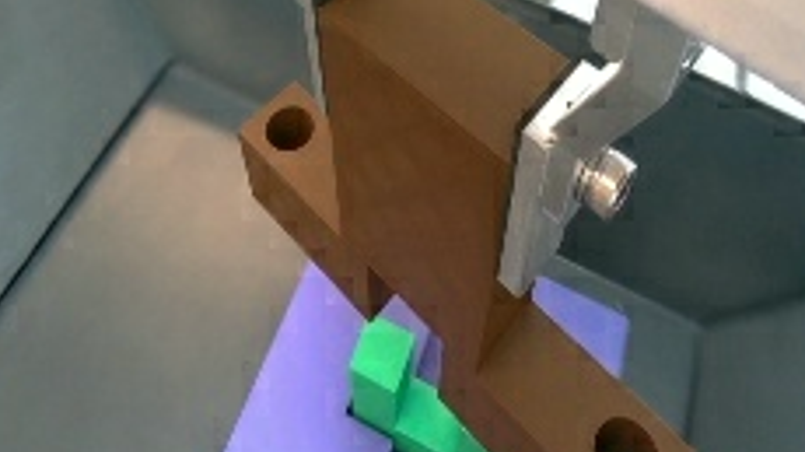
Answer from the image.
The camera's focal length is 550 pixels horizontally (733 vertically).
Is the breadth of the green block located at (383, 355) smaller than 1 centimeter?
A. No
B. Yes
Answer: A. No
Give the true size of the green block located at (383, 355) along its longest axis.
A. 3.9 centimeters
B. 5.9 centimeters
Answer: B. 5.9 centimeters
